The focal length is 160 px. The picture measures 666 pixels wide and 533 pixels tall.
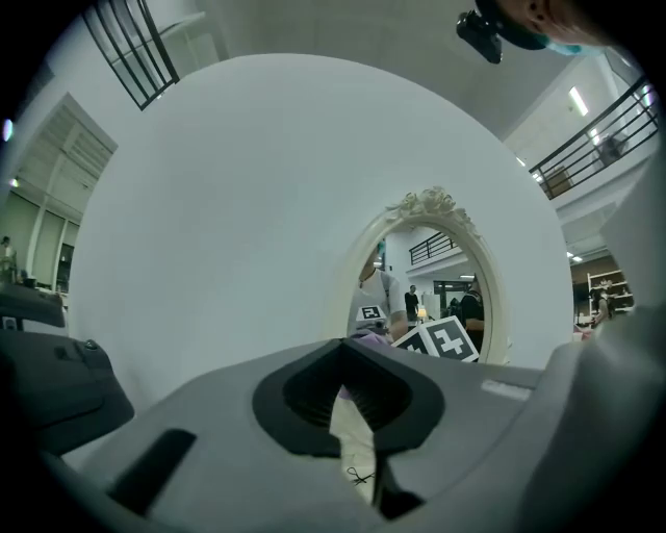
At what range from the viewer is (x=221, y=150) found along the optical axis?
353 mm

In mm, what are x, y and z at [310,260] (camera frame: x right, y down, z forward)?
(-52, -8, 314)

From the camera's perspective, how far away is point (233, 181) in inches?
13.12

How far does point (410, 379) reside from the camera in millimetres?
57

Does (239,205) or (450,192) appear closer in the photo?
(239,205)

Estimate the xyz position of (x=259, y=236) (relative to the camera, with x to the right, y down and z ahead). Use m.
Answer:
(-0.163, -0.059, 0.313)

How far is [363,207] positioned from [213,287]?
0.375 m

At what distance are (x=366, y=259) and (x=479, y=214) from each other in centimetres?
42.4

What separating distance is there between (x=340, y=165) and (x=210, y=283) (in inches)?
16.49

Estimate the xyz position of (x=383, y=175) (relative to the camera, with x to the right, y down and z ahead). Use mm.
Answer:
(124, -236, 374)

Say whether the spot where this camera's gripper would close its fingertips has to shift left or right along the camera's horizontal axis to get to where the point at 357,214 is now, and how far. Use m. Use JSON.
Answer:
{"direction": "right", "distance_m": 0.039}

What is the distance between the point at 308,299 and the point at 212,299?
20.7cm

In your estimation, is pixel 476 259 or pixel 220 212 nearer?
pixel 220 212

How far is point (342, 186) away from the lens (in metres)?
0.354

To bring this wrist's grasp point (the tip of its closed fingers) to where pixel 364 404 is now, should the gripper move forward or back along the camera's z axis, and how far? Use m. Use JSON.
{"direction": "back", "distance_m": 0.029}

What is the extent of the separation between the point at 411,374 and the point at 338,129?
585 mm

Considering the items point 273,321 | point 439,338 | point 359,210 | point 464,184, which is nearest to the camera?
point 439,338

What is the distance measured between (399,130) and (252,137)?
1.615 feet

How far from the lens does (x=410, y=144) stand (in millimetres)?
424

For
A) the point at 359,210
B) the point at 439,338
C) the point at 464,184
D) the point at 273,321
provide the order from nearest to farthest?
the point at 439,338, the point at 273,321, the point at 359,210, the point at 464,184

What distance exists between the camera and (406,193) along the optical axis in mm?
366

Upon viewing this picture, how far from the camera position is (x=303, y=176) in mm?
351

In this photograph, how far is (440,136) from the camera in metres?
0.469

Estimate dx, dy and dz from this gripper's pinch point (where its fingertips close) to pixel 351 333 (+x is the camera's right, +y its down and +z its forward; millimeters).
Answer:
(24, 94, 209)

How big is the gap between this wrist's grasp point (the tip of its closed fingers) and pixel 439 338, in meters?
0.125

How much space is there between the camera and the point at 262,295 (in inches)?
11.51

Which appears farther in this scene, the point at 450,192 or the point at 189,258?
the point at 450,192
